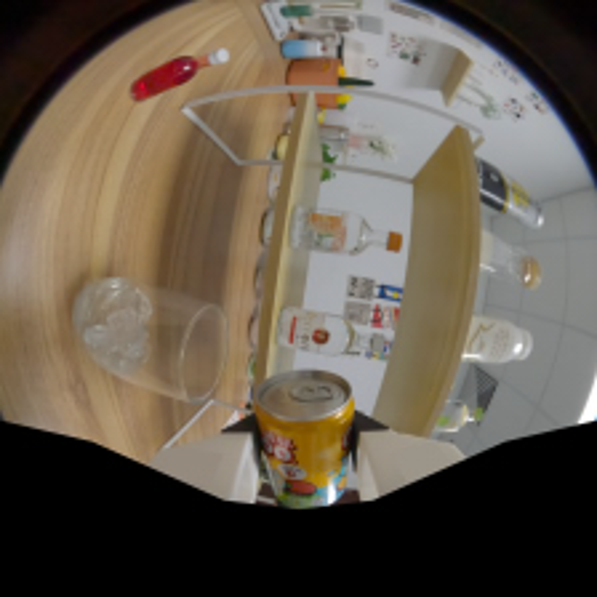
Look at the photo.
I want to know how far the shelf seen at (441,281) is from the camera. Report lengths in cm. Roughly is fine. 22 cm.
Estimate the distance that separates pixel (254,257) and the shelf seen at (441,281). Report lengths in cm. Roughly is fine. 45 cm.
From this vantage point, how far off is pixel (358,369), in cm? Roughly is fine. 203 cm.
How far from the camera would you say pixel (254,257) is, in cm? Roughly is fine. 58 cm.
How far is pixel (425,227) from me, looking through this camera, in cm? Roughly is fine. 27 cm.
